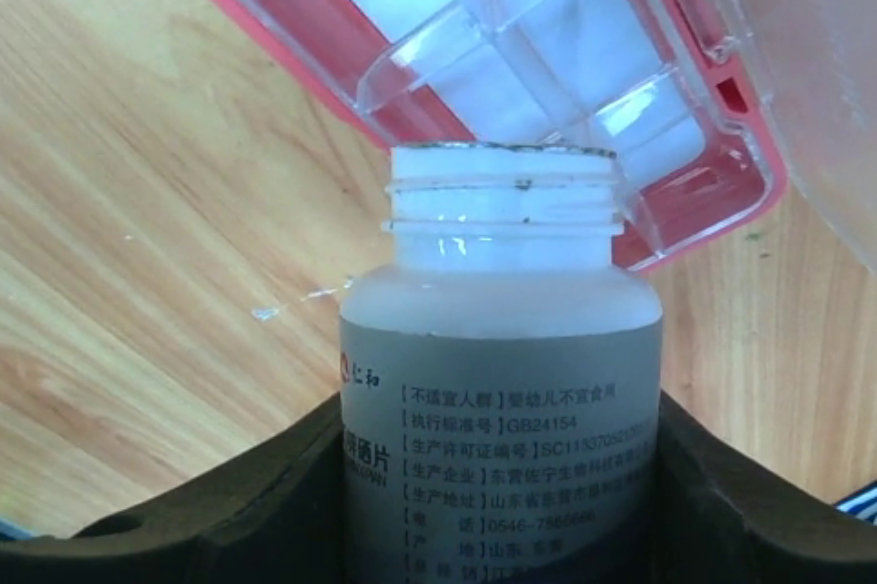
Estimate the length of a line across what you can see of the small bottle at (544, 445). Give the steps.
Physical size ≈ 4.5 cm
Edges: (344, 440), (653, 448)
Apparent size = √((653 - 344)² + (448 - 440)²) = 309 px
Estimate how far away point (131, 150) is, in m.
0.149
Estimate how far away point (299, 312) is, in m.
0.194
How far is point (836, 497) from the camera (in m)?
0.337
